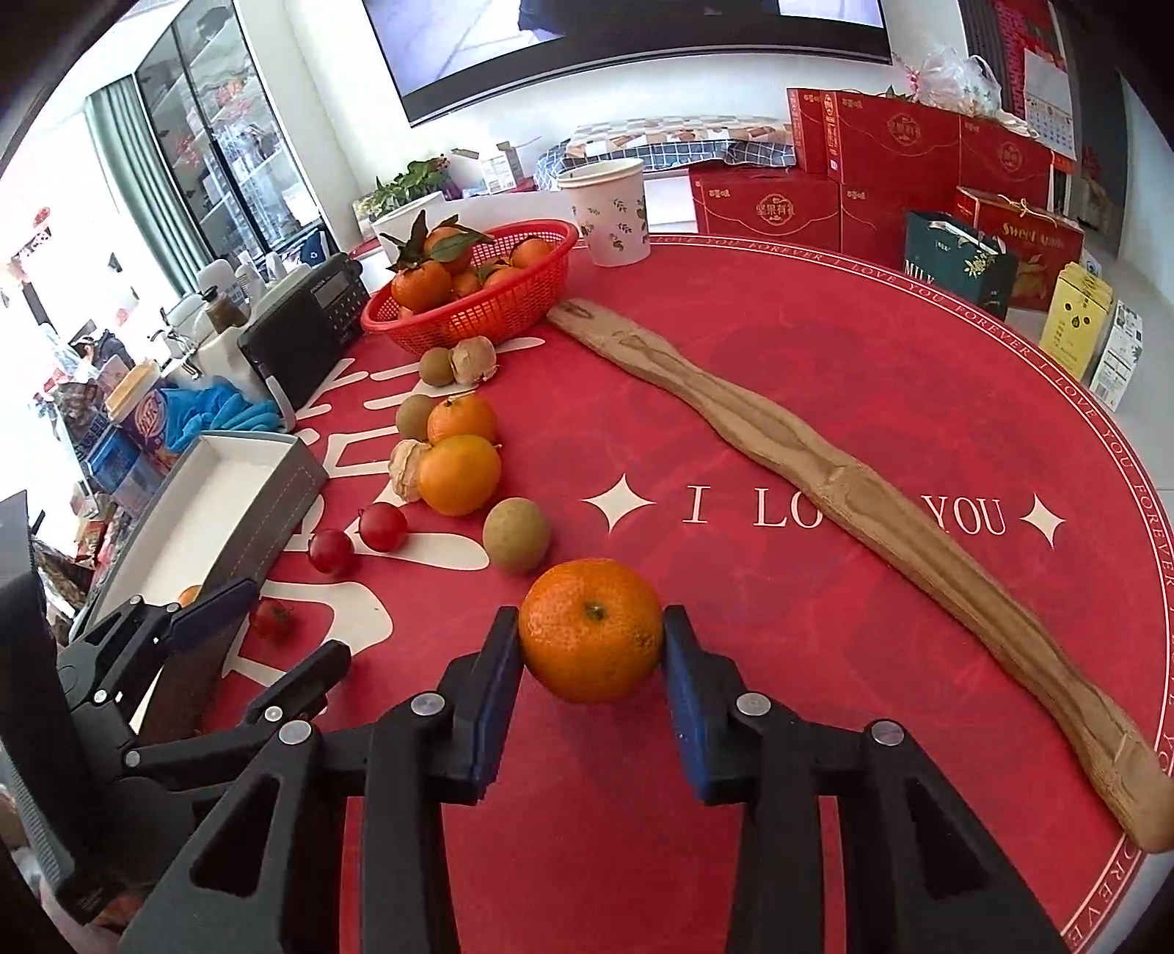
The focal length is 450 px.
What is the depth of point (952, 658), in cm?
10.7
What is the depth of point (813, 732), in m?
0.072
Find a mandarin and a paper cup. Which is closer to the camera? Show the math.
Mandarin: at (592, 628), depth ≈ 10.3 cm
Paper cup: at (609, 213), depth ≈ 29.7 cm
Comparison: 10.3 < 29.7
Answer: mandarin
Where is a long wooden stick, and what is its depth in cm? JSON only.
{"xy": [844, 484], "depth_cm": 15.1}
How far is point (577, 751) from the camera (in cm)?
12.5
